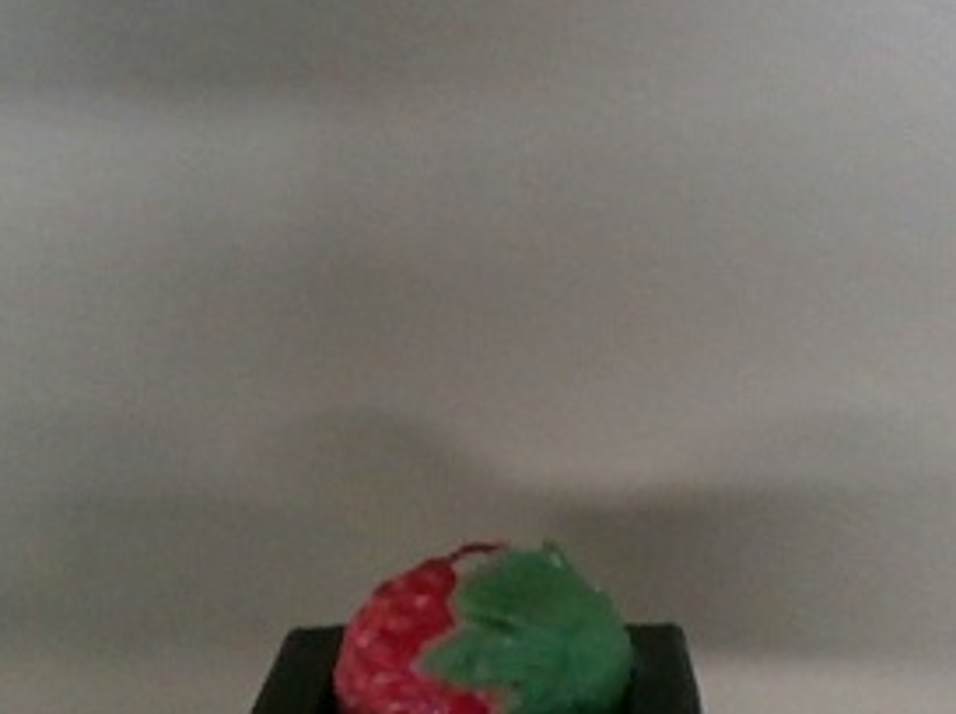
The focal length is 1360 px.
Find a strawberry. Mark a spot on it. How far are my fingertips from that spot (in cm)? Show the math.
Where the fingertips would meet: pixel (487, 701), depth: about 16.4 cm
Strawberry: pixel (485, 659), depth: about 13.7 cm
Forward = object depth - fingertip depth = 13.7 - 16.4 = -2.7 cm
Right of the fingertips: about 0.2 cm
Down from the fingertips: about -1.4 cm
Straight-line distance = sqrt(forward^2 + right^2 + down^2) = sqrt((-2.7)^2 + 0.2^2 + (-1.4)^2) = 3.0 cm
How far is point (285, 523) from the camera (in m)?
0.187
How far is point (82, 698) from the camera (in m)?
0.195
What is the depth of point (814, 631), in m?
0.189
